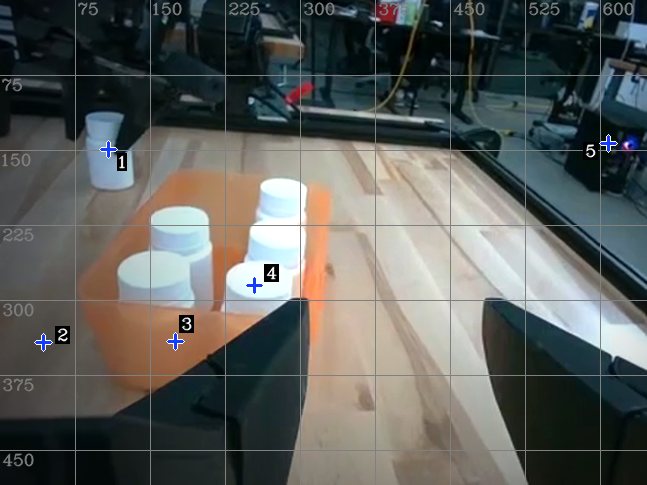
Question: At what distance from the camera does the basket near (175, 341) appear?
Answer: 24.6 cm

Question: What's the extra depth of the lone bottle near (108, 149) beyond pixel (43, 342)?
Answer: 17.1 cm

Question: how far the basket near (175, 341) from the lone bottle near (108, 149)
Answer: 29.8 cm

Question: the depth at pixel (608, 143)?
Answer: 277.1 cm

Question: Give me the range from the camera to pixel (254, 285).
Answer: 25.1 cm

